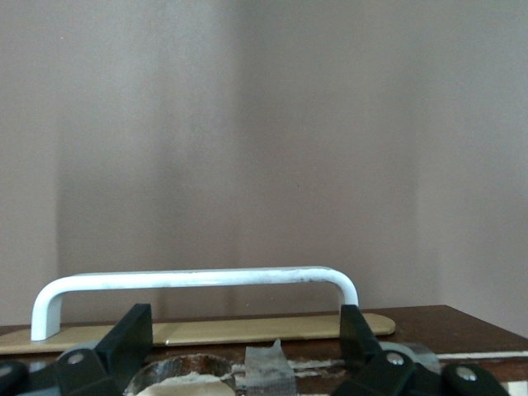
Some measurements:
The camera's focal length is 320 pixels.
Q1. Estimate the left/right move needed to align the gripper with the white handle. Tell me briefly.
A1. 10.3 cm left or so.

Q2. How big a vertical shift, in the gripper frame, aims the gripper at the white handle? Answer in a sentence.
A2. Nudge it 0.8 cm up.

